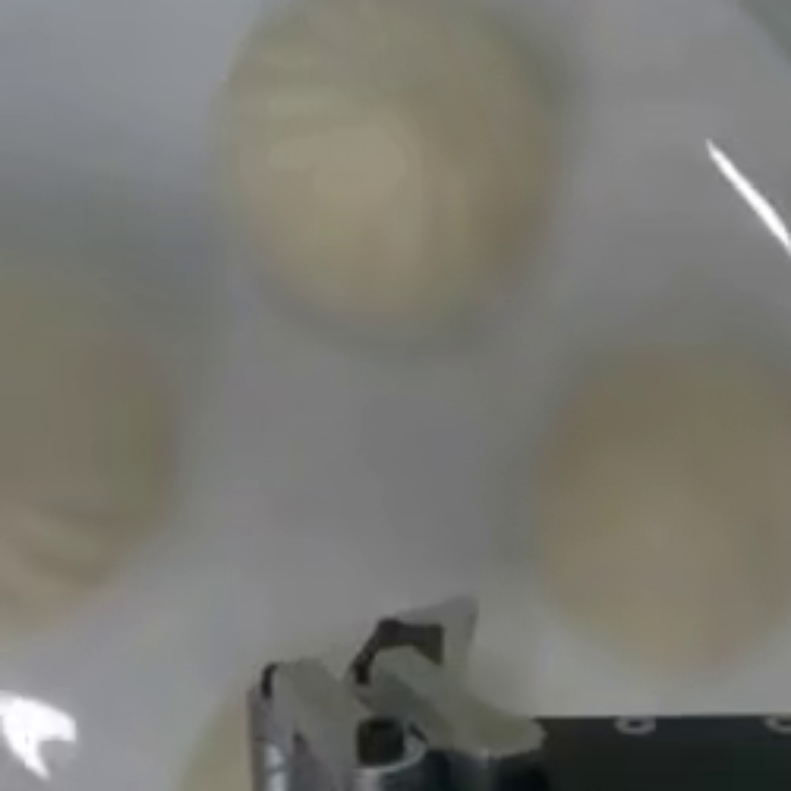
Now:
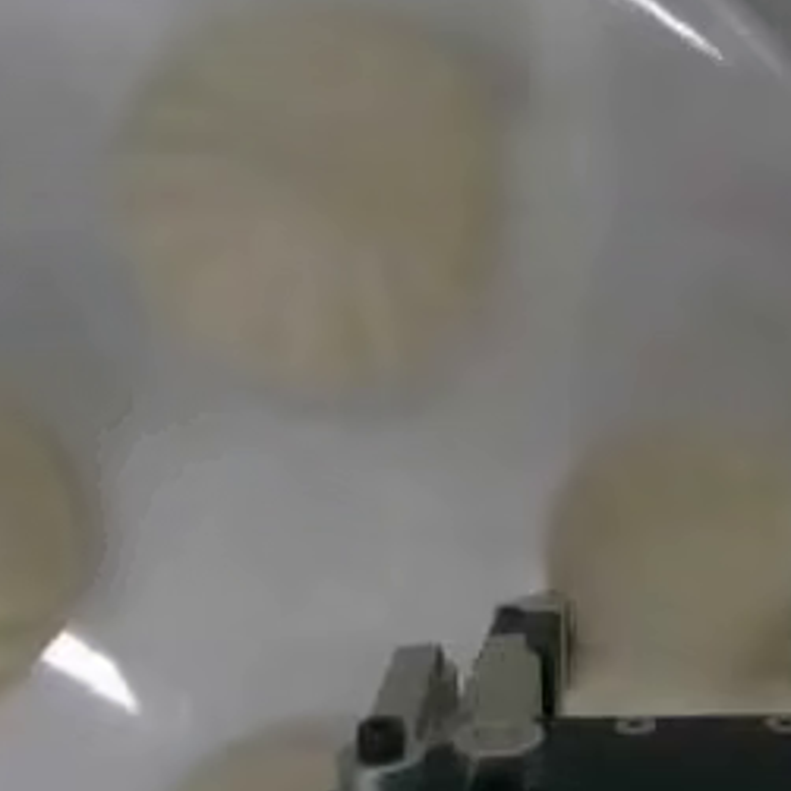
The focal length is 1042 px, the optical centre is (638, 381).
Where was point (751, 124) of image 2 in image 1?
[764, 109]
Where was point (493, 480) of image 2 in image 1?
[539, 420]
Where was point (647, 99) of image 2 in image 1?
[676, 83]
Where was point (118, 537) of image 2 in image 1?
[195, 465]
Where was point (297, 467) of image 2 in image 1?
[363, 404]
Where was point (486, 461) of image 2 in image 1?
[533, 402]
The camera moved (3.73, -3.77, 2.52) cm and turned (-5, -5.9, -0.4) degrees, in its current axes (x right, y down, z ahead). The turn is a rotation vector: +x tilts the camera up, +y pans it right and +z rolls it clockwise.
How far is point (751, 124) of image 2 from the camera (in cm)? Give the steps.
Match in image 1: (764, 109)
Lens distortion: small
With the camera's turn undone = (764, 109) rotated by (5, 5.9, 0.4) degrees = (882, 5)
Disparity in x = 882 - 751 = 131 px
Pixels from centre = 882 - 638 = 244 px
Depth = (focal length × move right - pixels from centre × move ahead) / disparity = (1042 × 3.73 - 244 × 2.52) / 131 = (3886.66 - 614.88) / 131 = 3271.78 / 131 = 25.0 cm
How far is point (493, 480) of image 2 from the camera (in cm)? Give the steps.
Match in image 1: (539, 420)
Lens distortion: small
With the camera's turn undone = (539, 420) rotated by (5, 5.9, 0.4) degrees = (647, 329)
Disparity in x = 647 - 493 = 154 px
Pixels from centre = 647 - 638 = 9 px
Depth = (focal length × move right - pixels from centre × move ahead) / disparity = (1042 × 3.73 - 9 × 2.52) / 154 = (3886.66 - 22.68) / 154 = 3863.98 / 154 = 25.1 cm
